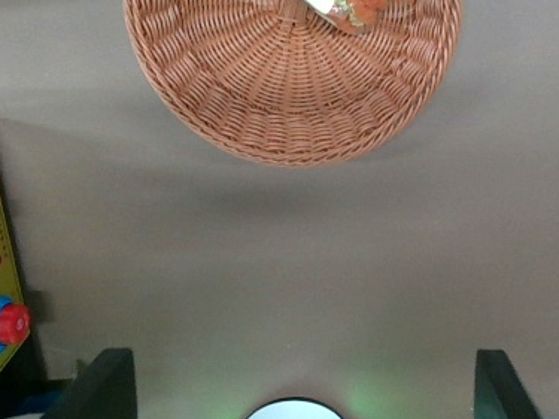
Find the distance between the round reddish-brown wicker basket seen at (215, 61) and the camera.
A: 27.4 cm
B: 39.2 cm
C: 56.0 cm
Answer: C
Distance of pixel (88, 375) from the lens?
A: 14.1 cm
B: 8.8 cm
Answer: A
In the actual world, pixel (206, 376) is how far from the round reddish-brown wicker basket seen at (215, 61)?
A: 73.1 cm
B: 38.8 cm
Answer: B
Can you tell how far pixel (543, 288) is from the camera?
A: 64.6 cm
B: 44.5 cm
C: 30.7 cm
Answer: A
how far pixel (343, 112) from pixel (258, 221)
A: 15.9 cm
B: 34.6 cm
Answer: A
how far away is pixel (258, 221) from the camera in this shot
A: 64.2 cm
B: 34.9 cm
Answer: A
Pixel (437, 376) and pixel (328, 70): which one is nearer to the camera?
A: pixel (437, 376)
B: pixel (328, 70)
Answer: B
